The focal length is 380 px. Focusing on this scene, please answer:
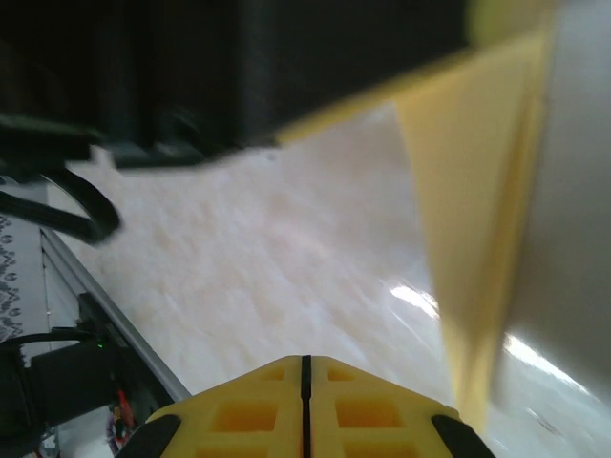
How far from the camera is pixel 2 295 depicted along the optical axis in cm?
54.6

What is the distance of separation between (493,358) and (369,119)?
0.283ft

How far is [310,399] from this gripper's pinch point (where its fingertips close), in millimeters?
24

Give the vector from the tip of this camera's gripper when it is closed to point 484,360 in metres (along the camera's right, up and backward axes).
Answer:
(0.054, -0.003, -0.020)

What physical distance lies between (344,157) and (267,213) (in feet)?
0.169

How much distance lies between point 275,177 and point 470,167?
3.41 inches

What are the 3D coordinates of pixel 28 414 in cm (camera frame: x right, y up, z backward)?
(-21.0, -13.7, -28.1)

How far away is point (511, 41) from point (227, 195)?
0.464ft

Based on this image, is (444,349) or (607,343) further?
(444,349)

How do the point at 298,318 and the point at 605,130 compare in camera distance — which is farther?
the point at 298,318

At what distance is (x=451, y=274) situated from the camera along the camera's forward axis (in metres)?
0.117

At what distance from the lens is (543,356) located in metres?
0.102

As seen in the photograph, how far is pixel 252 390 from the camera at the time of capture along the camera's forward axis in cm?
7.3

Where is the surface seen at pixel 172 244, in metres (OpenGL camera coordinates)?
(-0.090, -0.008, -0.252)

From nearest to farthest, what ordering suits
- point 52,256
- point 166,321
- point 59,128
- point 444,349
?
point 59,128, point 444,349, point 166,321, point 52,256

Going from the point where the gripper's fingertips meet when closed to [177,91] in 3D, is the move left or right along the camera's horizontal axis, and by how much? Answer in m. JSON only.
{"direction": "left", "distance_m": 0.020}

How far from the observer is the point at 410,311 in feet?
0.426

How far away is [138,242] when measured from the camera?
0.292 meters

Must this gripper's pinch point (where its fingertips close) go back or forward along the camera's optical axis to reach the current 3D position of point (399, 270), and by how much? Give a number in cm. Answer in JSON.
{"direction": "forward", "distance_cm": 3.7}

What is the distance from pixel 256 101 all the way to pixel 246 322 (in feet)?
0.534

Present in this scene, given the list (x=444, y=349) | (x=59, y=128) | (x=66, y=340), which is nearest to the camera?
(x=59, y=128)

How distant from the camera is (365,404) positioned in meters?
0.071

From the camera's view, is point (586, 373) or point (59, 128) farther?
point (586, 373)

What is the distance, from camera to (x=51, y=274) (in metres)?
0.540

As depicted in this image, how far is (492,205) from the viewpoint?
0.106 m

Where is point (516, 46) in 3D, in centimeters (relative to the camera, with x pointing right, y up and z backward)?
(5.5, 4.9, -9.7)

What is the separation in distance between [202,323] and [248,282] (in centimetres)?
6.2
